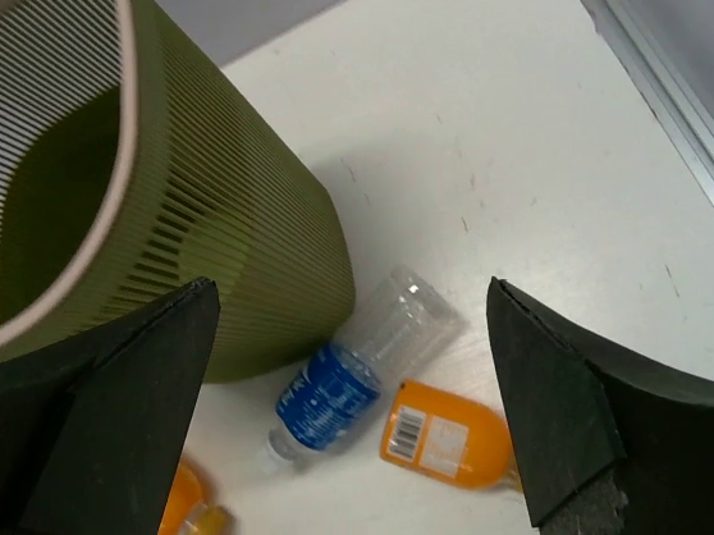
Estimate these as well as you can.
Is the blue label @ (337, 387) less wide than 6 cm? Answer: No
In camera-relative terms, what left/right, up/down and forward/back movement carries the bottle @ (442, 435) to the position of the blue label @ (337, 387)? Roughly is fine. Answer: 8 cm left, 2 cm up, 4 cm forward
